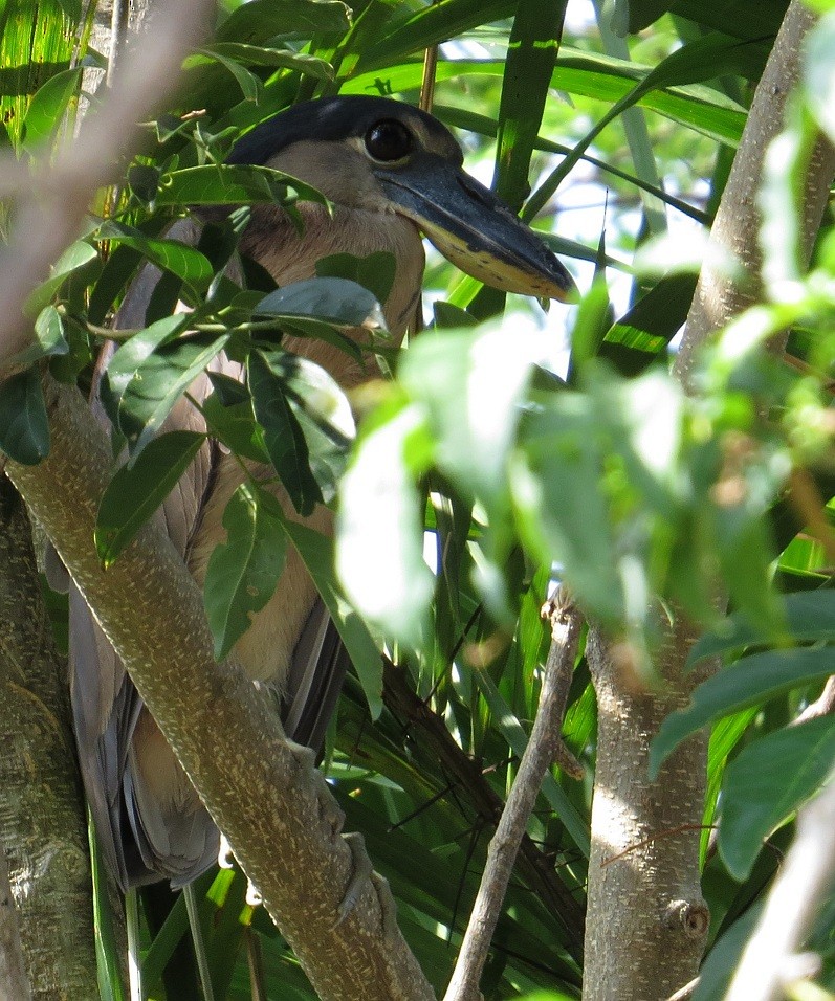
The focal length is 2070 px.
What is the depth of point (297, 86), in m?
1.233
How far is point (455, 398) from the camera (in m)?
0.548
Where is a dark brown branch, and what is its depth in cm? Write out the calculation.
Pixel: (483, 801)
Opposite edges: (385, 665), (581, 954)
Apparent size = √((581 - 385)² + (954 - 665)²) = 349 px
Physical size ≈ 18.7 cm
Depth = focal length × physical size / apparent size = 2070 × 18.7 / 349 = 110.9 cm
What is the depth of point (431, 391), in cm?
54.9
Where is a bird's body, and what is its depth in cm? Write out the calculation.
Pixel: (290, 625)
Opposite edges: (121, 883), (416, 110)
Apparent size = √((416 - 121)² + (883 - 110)²) = 827 px
Physical size ≈ 47.5 cm
Depth = focal length × physical size / apparent size = 2070 × 47.5 / 827 = 118.9 cm
